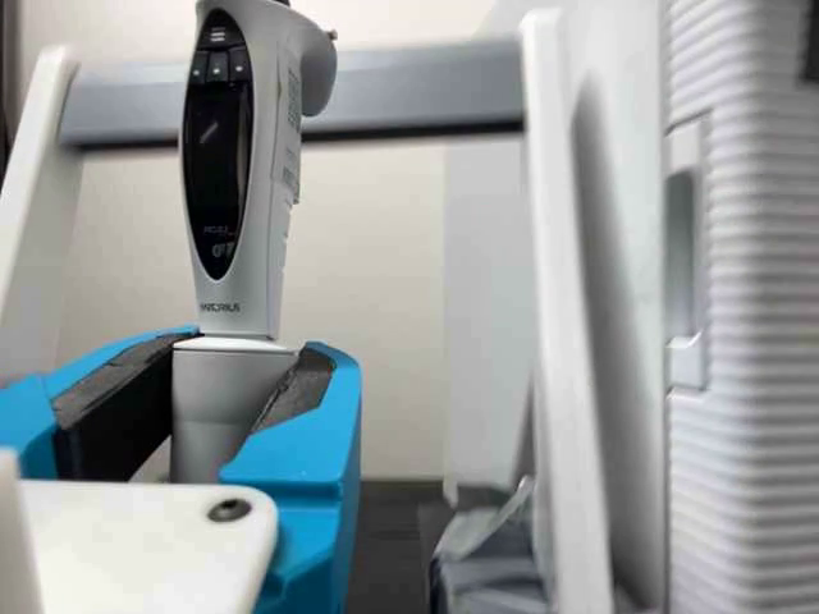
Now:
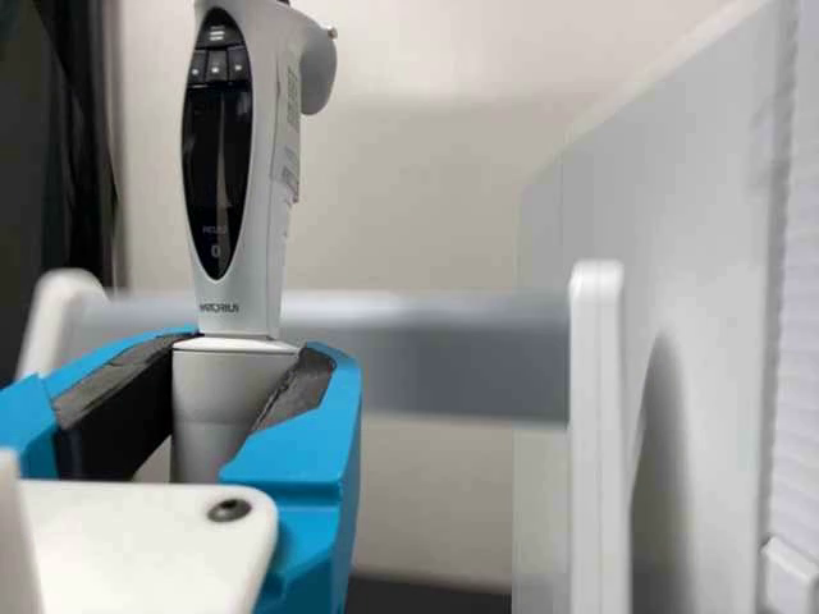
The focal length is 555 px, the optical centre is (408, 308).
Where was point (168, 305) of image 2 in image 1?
[171, 62]
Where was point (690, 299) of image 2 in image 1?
[608, 26]
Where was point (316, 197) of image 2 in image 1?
hidden
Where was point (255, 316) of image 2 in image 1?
moved
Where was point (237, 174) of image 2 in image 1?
moved
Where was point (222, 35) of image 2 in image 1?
moved
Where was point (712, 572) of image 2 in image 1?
[630, 201]
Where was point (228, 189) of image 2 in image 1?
moved
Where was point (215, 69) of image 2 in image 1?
moved
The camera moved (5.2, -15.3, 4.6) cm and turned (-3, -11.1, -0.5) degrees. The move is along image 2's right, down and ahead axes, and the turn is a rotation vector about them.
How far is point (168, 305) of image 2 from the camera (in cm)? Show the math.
Match in image 1: (171, 62)
Lens distortion: small
With the camera's turn undone = (171, 62) rotated by (3, 11.1, 0.5) degrees = (288, 41)
Shift in y = 41 - 305 = -264 px
Pixels from centre = 41 - 308 = -267 px
Depth = (focal length × move down - pixels from centre × move ahead) / shift = (555 × (-15.3) - (-267) × 4.6) / (-264) = (-8491.5 - (-1228.2)) / (-264) = -7263.3 / (-264) = 27.5 cm
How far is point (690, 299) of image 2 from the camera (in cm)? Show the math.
Match in image 1: (608, 26)
Lens distortion: small
With the camera's turn undone = (608, 26) rotated by (3, 11.1, 0.5) degrees = (752, -40)
Shift in y = -40 - 299 = -339 px
Pixels from centre = -40 - 308 = -348 px
Depth = (focal length × move down - pixels from centre × move ahead) / shift = (555 × (-15.3) - (-348) × 4.6) / (-339) = (-8491.5 - (-1600.8)) / (-339) = -6890.7 / (-339) = 20.3 cm
